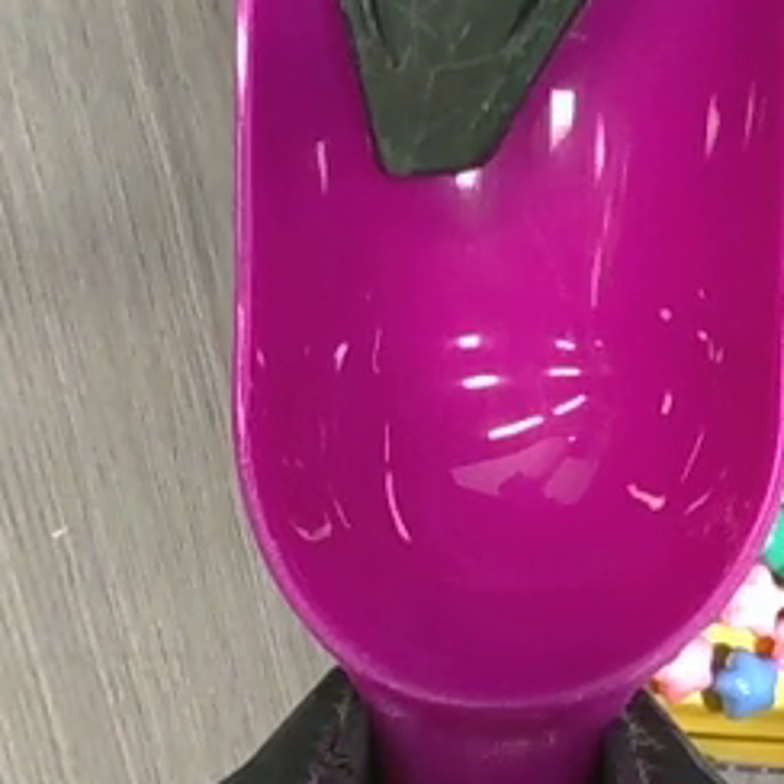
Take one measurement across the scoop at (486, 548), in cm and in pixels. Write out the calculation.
True size: about 4.8 cm
Edges: (263, 546), (758, 551)
Apparent size = sqrt((758 - 263)^2 + (551 - 546)^2) = 495 px
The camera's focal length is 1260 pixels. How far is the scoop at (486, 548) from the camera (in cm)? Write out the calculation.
Depth = focal length * true size / apparent size = 1260 * 4.8 / 495 = 12.2 cm
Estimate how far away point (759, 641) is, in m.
0.421
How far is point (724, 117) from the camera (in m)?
0.129
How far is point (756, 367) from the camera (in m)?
0.127
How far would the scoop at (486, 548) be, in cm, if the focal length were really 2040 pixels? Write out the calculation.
Depth = focal length * true size / apparent size = 2040 * 4.8 / 495 = 19.8 cm
